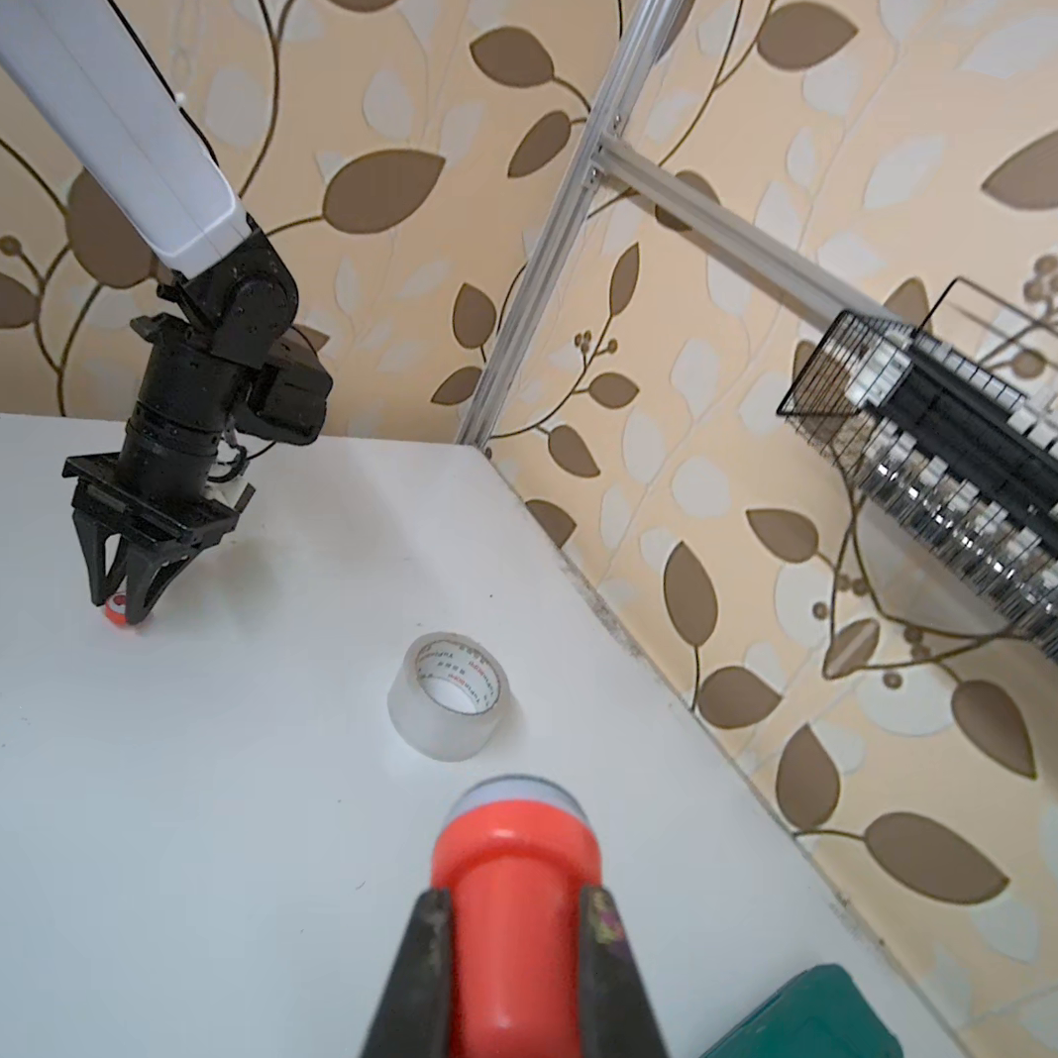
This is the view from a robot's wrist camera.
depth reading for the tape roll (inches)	21.8
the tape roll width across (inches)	3.7
